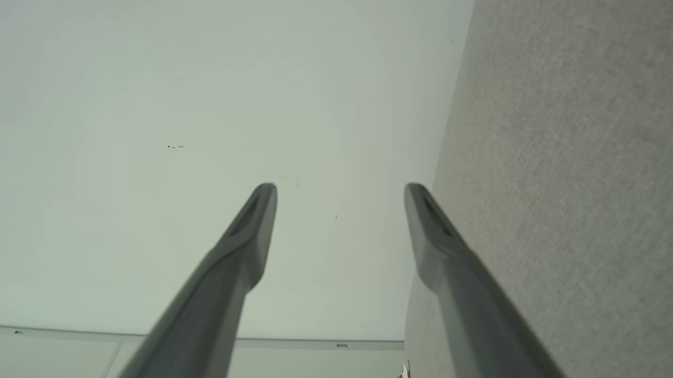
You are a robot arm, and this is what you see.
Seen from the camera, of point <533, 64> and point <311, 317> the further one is point <311, 317>.
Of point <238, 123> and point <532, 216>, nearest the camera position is point <532, 216>.
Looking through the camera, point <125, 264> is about 93.2 centimeters away.
